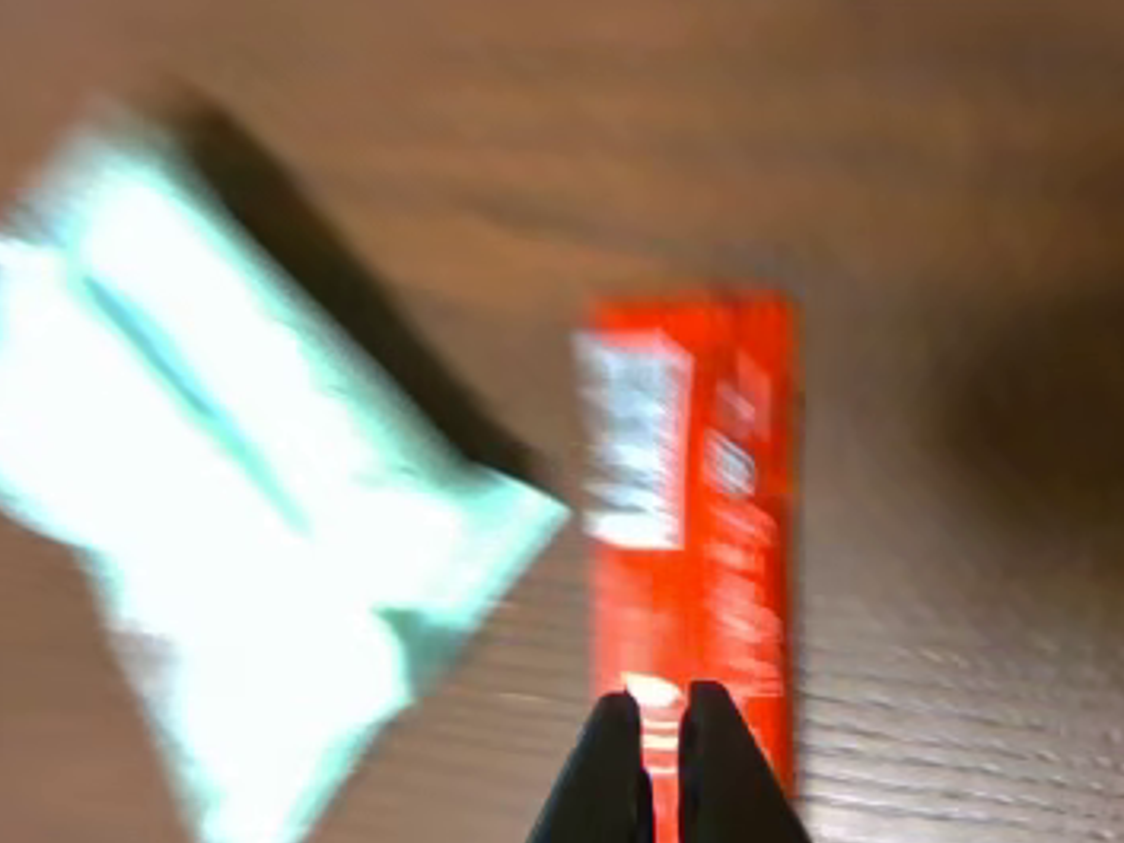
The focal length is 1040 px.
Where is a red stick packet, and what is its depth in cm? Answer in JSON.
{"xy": [692, 383], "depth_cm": 17.6}
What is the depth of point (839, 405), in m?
0.17
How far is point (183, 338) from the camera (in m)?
0.19
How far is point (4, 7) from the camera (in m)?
0.26
